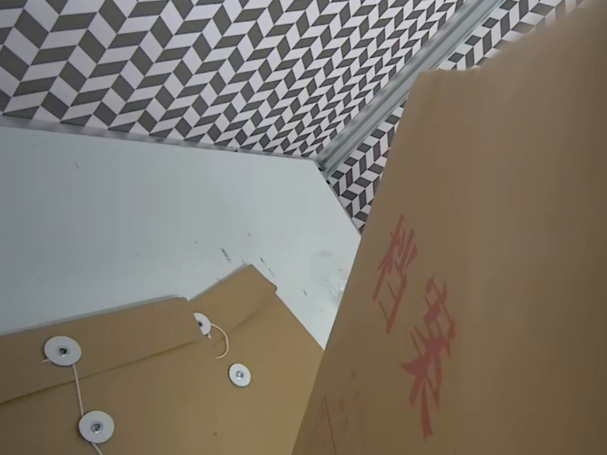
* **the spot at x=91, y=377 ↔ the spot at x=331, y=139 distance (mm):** 571
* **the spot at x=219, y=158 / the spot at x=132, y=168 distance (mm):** 137
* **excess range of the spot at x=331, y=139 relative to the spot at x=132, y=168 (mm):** 288
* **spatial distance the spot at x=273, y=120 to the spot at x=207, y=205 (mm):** 192
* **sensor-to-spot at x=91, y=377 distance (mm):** 444
